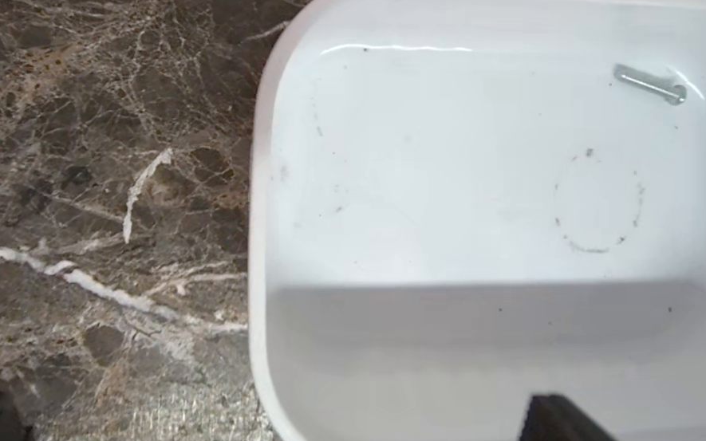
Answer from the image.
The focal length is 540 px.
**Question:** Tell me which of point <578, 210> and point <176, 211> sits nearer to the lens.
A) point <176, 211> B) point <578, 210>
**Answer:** A

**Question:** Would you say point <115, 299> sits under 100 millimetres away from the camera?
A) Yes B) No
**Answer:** B

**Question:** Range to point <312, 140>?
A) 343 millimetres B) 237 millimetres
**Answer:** B

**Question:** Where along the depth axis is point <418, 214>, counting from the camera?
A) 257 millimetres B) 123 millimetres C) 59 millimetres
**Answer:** A

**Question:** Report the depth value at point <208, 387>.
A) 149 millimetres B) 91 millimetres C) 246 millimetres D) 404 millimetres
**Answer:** C

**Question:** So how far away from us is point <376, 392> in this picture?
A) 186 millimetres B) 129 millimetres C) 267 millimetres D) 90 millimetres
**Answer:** C

